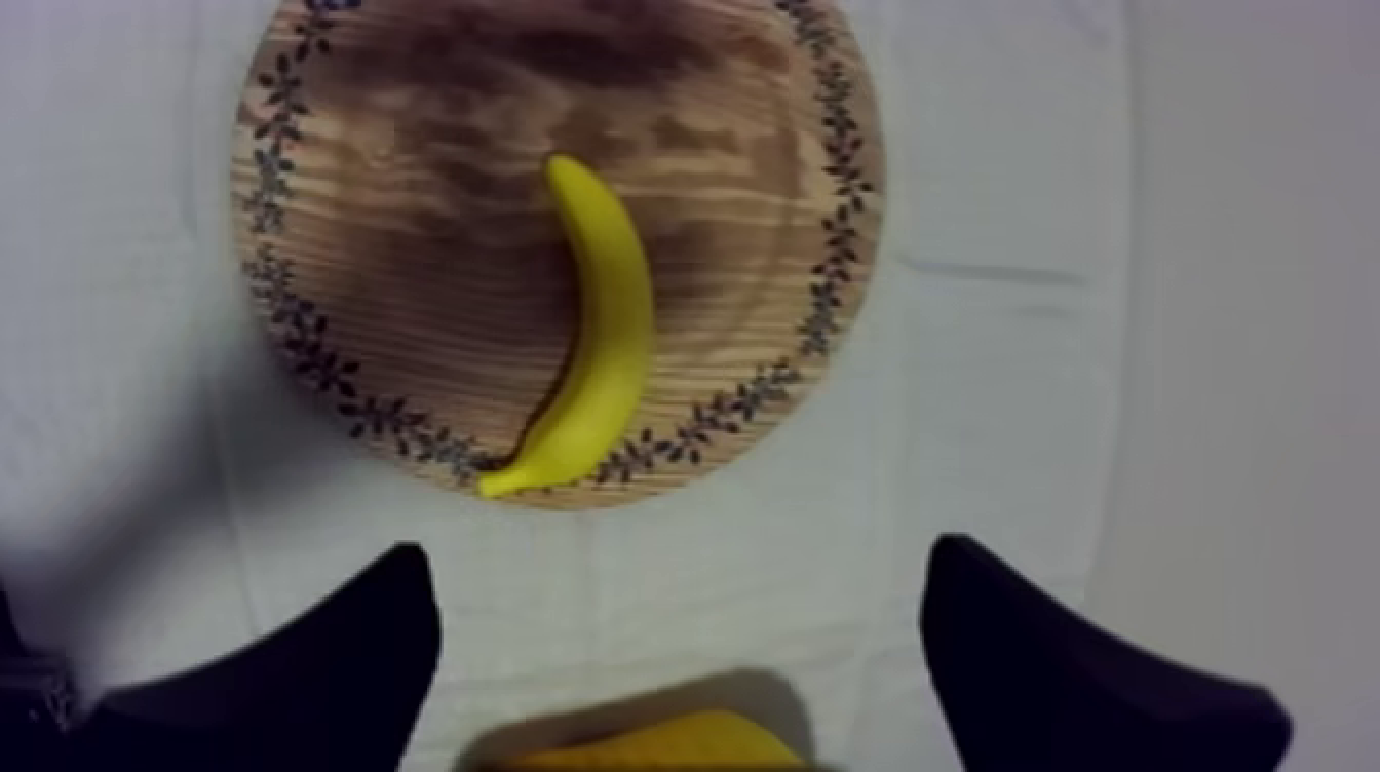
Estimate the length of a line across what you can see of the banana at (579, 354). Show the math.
Physical size ~ 12.7 cm
Edge pixels: (551, 488), (615, 193)
Size in pixels = sqrt((615 - 551)**2 + (488 - 193)**2) = 302 px
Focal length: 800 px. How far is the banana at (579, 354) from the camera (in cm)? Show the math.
Depth = focal length * physical size / size in pixels = 800 * 12.7 / 302 = 33.6 cm
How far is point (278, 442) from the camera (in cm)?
31.4
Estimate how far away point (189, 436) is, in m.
0.30
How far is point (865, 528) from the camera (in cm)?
43.5
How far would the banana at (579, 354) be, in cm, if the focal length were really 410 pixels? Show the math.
Depth = focal length * physical size / size in pixels = 410 * 12.7 / 302 = 17.2 cm
